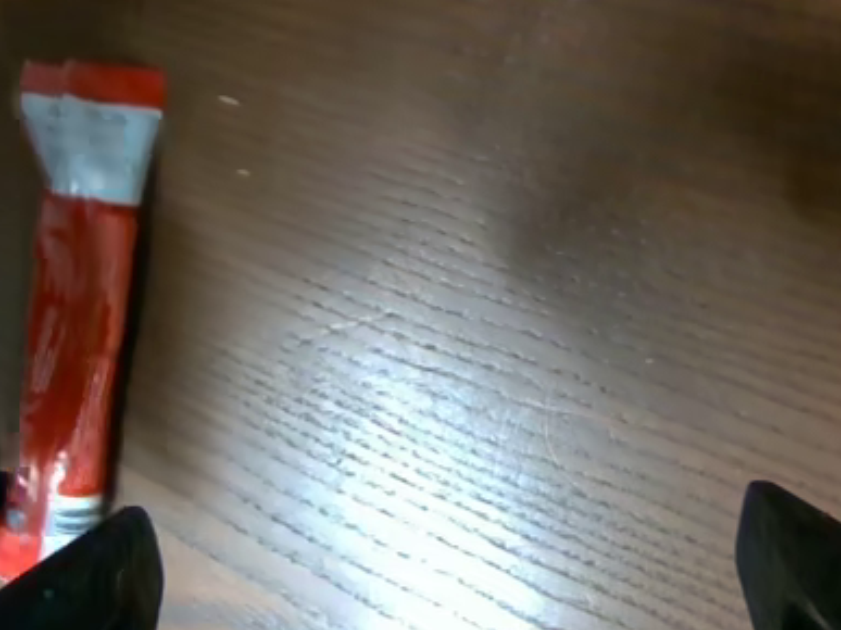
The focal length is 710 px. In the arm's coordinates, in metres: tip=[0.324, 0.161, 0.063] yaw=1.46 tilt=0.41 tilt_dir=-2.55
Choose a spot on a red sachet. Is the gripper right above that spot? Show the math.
Red sachet: at (68, 324)
Where the gripper would land: (517, 411)
Gap right in the picture ≈ -0.118 m
Gap up in the picture ≈ 0.017 m
Picture right, in the arm's axes = (cos(yaw), sin(yaw)) = (cos(1.46), sin(1.46)) = (0.111, 0.994)
Picture up, in the arm's axes = (-sin(yaw), cos(yaw)) = (-0.994, 0.111)
Move = gap right · picture right + gap up · picture up = -0.118 · (0.111, 0.994) + 0.017 · (-0.994, 0.111) = (-0.030, -0.115) m
Goal = tip + move = (0.324, 0.161) + (-0.030, -0.115) = (0.294, 0.046) m
Distance to move = √((-0.030)² + (-0.115)²) = 0.119 m
Lined up (within 0.02 m)? 0.119 ≥ 0.02, so no
